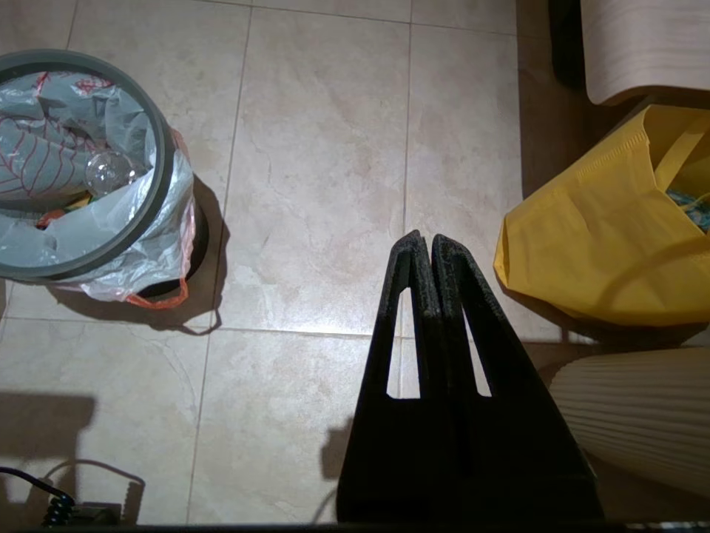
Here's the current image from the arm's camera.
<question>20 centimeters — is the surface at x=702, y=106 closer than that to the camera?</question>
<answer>no</answer>
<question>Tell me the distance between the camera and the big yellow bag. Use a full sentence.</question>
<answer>The photo places the big yellow bag at a depth of 52.5 centimeters.</answer>
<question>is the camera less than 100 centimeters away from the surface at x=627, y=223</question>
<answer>yes</answer>
